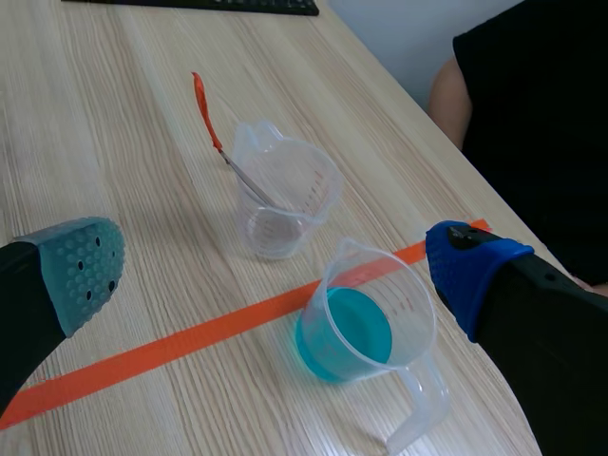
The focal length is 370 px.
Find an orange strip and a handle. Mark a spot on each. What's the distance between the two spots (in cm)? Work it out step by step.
Orange strip: at (62, 389), depth ~ 26.1 cm
Handle: at (421, 377), depth ~ 25.9 cm
Difference across the image ~ 25.5 cm
Depth difference = 26.1 - 25.9 = 0.2 cm
Straight-line distance = sqrt(difference across the image**2 + depth difference**2) = sqrt(25.5**2 + 0.2**2) = 25.5 cm
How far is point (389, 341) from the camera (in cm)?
31.3
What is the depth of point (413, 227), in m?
0.452
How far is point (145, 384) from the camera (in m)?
0.277
